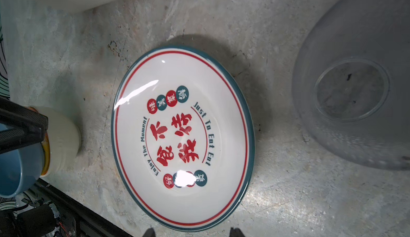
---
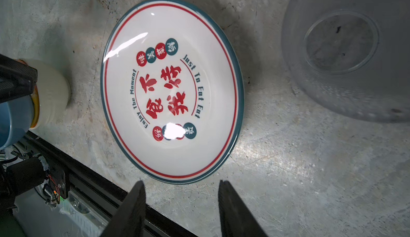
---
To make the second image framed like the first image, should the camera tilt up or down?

up

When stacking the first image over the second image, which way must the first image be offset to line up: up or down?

up

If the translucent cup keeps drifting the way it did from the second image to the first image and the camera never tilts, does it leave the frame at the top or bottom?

bottom

